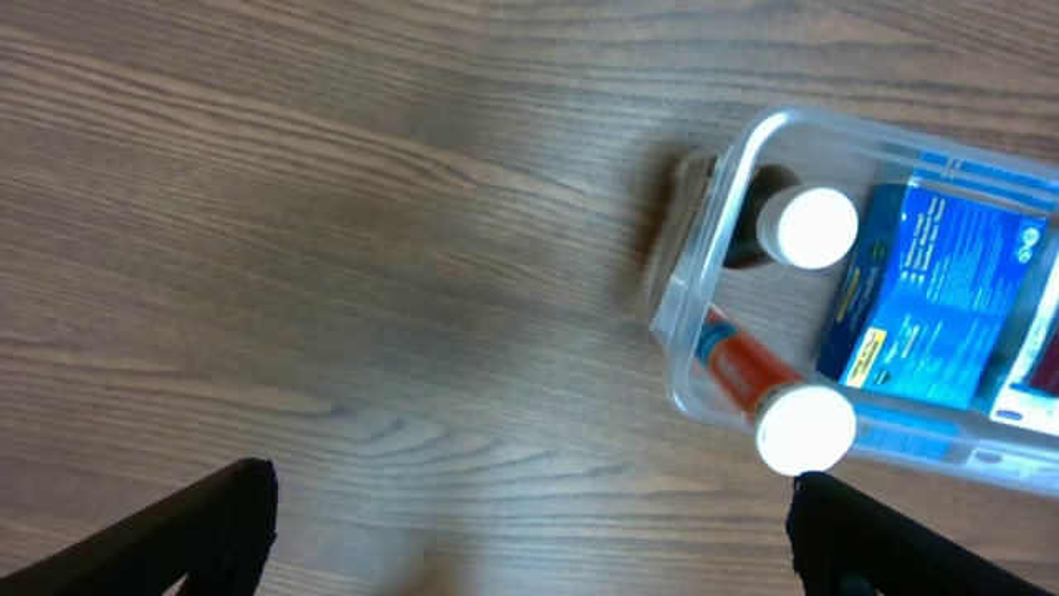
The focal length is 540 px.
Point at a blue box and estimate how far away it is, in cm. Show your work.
Location: (947, 247)
Opposite edges: (899, 395), (963, 199)
Size in pixels = √((963 − 899)² + (395 − 199)²) = 206 px
Actual size ≈ 11.0 cm
Depth = focal length × actual size / size in pixels = 540 × 11.0 / 206 = 28.8 cm
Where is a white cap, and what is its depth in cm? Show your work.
Location: (806, 421)
Opposite edges: (757, 438), (854, 418)
Size in pixels = √((854 − 757)² + (438 − 418)²) = 99 px
Actual size ≈ 3.4 cm
Depth = focal length × actual size / size in pixels = 540 × 3.4 / 99 = 18.5 cm
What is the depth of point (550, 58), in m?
0.284
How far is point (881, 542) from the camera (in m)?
0.071
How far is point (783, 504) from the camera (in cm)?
35.4
